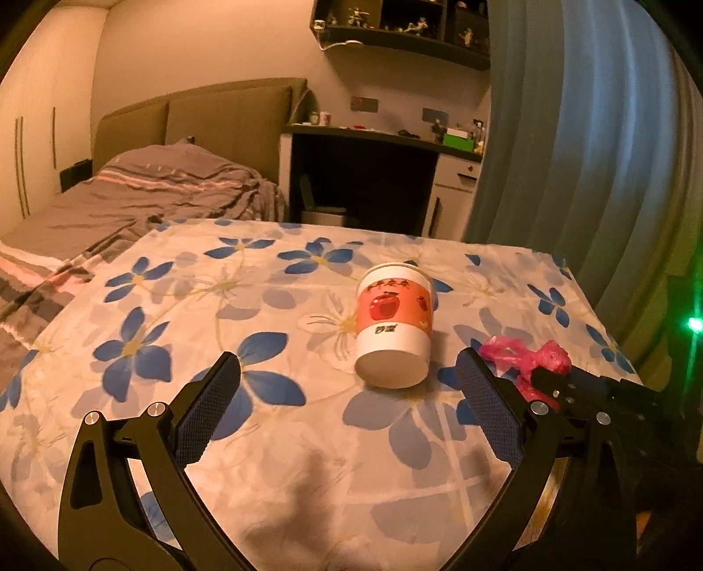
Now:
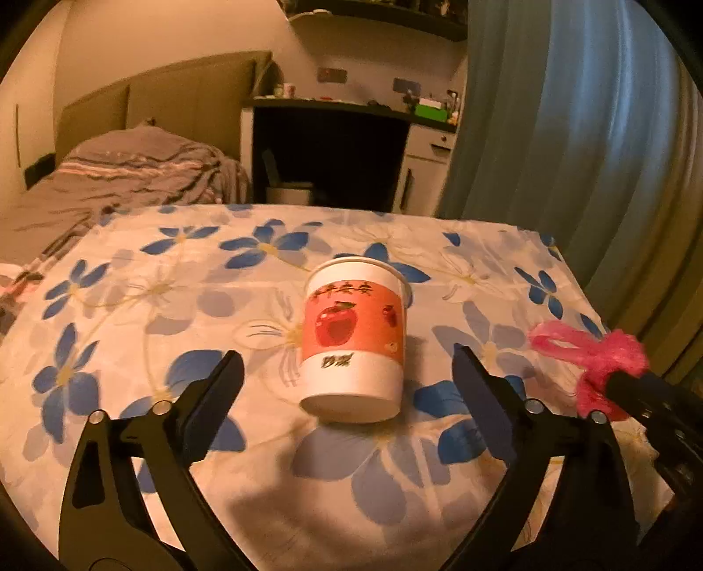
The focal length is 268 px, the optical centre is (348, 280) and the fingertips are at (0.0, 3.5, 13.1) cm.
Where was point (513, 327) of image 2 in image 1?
[522, 330]
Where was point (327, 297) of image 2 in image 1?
[378, 289]
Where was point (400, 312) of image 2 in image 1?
[429, 304]
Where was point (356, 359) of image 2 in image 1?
[399, 328]
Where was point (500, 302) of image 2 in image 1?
[512, 310]
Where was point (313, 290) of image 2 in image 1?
[366, 286]
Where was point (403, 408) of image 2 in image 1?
[430, 377]
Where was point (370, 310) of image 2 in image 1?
[408, 298]
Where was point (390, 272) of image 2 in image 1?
[423, 275]
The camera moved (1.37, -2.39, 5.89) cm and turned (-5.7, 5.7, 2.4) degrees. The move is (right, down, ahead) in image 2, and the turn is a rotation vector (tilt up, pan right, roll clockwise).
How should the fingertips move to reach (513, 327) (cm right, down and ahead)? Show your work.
In image 1: (522, 330)
Lens distortion: large, but it mostly cancels out here
With the camera's turn undone = (522, 330) rotated by (5.7, -5.7, -2.4) degrees = (486, 295)
Disparity in y = 295 − 327 = -32 px
Pixels from centre = 295 − 280 = 15 px
Depth = (focal length × move down − pixels from centre × move ahead) / disparity = (268 × (-2.39) − 15 × 5.89) / (-32) = (-640.52 − 88.35) / (-32) = -728.87 / (-32) = 22.8 cm
Right of the camera ≈ 16.6 cm
Down from the camera ≈ 4.7 cm
From the fingertips = (right, down, depth) − fingertips = (16.6, 4.7, 22.8) − (0.0, 3.5, 13.1) = (16.6, 1.2, 9.7) cm
If I closed now, would that point be between the fingertips? no
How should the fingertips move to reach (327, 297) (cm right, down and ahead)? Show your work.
In image 1: (378, 289)
Lens distortion: small
With the camera's turn undone = (378, 289) rotated by (5.7, -5.7, -2.4) degrees = (351, 262)
Disparity in y = 262 − 297 = -35 px
Pixels from centre = 262 − 280 = -18 px
Depth = (focal length × move down − pixels from centre × move ahead) / disparity = (268 × (-2.39) − (-18) × 5.89) / (-35) = (-640.52 − (-106.02)) / (-35) = -534.5 / (-35) = 15.3 cm
Right of the camera = (x − centre x) × depth / focal length = (327 − 348) × 15.3 / 268 = -1.2 cm
Down from the camera = (y − centre y) × depth / focal length = (297 − 280) × 15.3 / 268 = 1.0 cm
From the fingertips = (right, down, depth) − fingertips = (-1.2, 1.0, 15.3) − (0.0, 3.5, 13.1) = (-1.2, -2.5, 2.2) cm
If I closed now, would that point be between the fingertips? no
